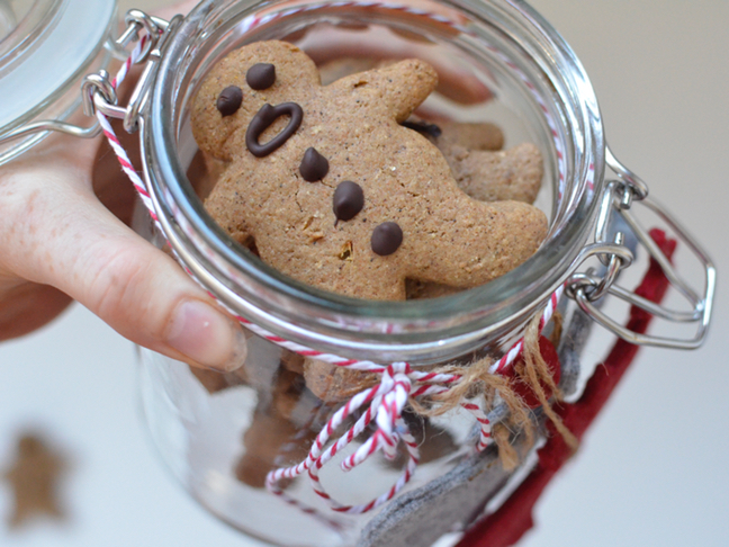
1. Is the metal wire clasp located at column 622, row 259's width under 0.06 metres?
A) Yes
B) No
A
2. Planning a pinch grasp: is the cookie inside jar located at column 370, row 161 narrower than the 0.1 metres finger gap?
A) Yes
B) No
A
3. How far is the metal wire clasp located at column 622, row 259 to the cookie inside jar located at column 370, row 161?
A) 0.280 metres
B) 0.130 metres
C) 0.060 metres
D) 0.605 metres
C
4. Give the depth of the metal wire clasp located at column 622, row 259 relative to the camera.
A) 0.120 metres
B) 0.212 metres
B
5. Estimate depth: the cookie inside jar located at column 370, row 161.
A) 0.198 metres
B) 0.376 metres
A
